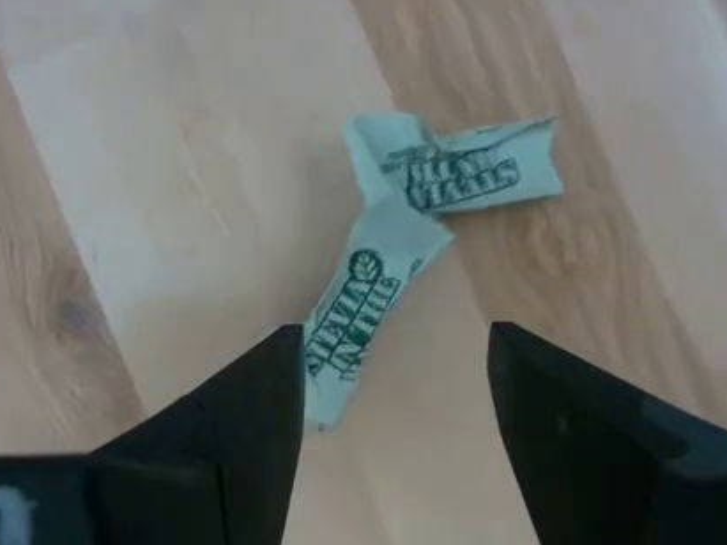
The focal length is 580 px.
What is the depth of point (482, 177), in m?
0.136
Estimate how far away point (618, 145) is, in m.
0.144
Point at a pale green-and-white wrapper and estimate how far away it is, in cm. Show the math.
Position in the image: (474, 170)
Endpoints: (353, 160), (554, 169)
Size in pixels = √((554 - 353)² + (169 - 160)²) = 201 px
Real size ≈ 4.8 cm
Distance = focal length × real size / size in pixels = 580 × 4.8 / 201 = 13.9 cm
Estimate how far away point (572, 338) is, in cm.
14.2
